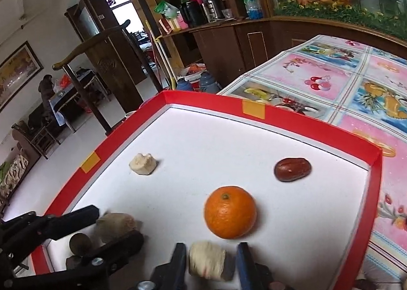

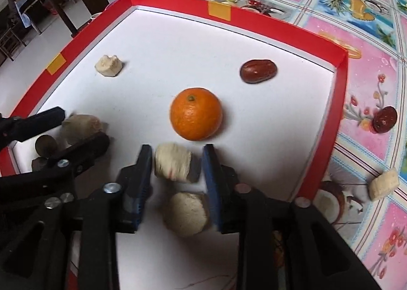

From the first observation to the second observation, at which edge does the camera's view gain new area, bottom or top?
Bottom.
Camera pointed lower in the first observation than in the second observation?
No.
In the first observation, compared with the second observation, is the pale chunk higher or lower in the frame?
Lower.
